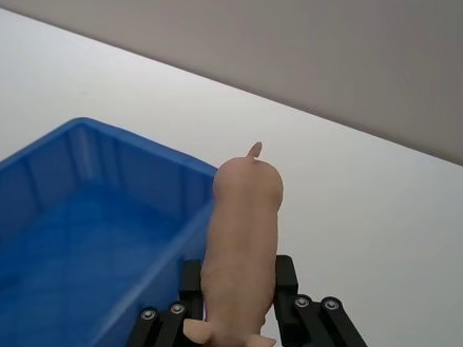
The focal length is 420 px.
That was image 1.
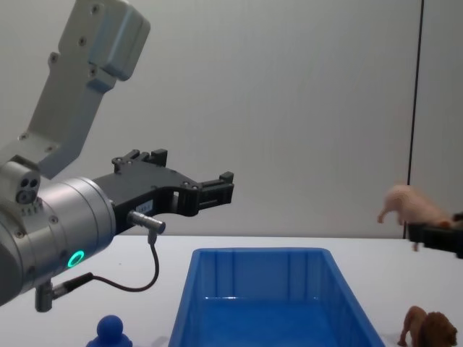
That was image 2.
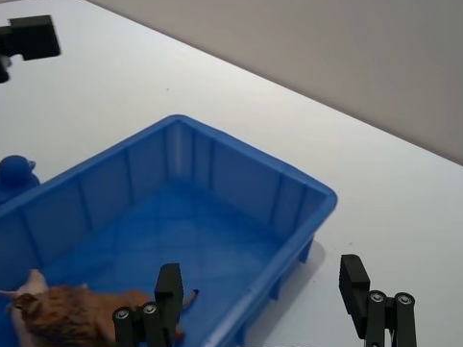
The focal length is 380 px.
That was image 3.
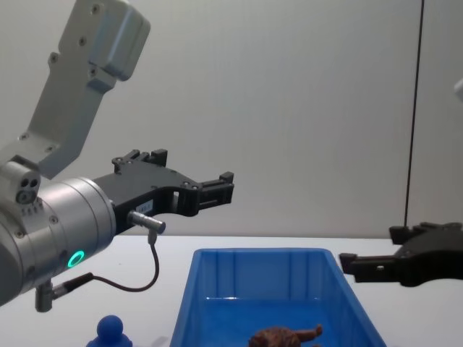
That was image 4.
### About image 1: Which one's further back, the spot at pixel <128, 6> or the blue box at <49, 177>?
spot at pixel <128, 6>

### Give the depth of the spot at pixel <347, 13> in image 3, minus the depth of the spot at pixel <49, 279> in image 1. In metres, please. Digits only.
0.159

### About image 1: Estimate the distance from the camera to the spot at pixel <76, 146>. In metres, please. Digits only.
0.391

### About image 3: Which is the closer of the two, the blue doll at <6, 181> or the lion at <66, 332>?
lion

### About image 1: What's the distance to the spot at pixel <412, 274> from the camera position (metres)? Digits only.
0.358

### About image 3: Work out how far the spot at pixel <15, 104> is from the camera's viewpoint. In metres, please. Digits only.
0.484

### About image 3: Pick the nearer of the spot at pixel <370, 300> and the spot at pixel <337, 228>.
spot at pixel <370, 300>

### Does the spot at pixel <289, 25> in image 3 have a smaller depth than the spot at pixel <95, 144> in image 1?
no

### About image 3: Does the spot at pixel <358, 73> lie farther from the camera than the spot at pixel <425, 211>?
yes

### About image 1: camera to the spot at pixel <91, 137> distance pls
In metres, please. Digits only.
0.389

